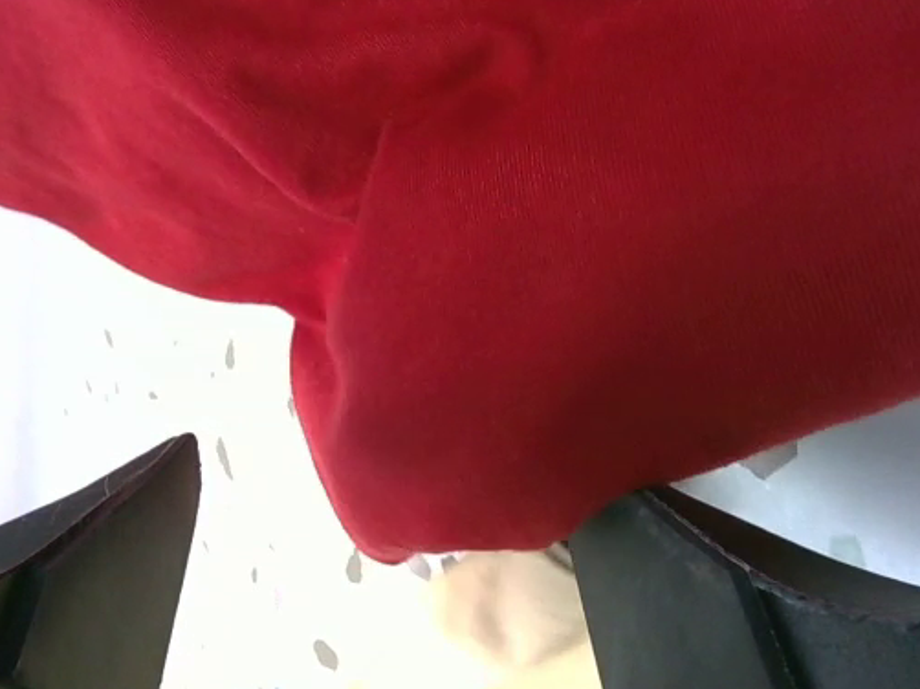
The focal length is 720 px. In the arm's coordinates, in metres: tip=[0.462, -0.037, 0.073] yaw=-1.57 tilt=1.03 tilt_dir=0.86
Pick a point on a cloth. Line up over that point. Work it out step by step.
Cloth: at (587, 193)
Going straight down, the gripper lands at: (378, 455)
Gap right in the picture: about 0.034 m
Gap up in the picture: about 0.054 m
Picture right, in the arm's axes = (cos(yaw), sin(yaw)) = (cos(-1.57), sin(-1.57)) = (0.001, -1.000)
Picture up, in the arm's axes = (-sin(yaw), cos(yaw)) = (1.000, 0.001)
Move = gap right * picture right + gap up * picture up = 0.034 * (0.001, -1.000) + 0.054 * (1.000, 0.001) = (0.054, -0.034) m
Target = tip + move = (0.462, -0.037) + (0.054, -0.034) = (0.516, -0.071) m
Distance to move = sqrt(0.054^2 + (-0.034)^2) = 0.064 m
Lined up before the move (within 0.02 m)? 0.064 >= 0.02, so no
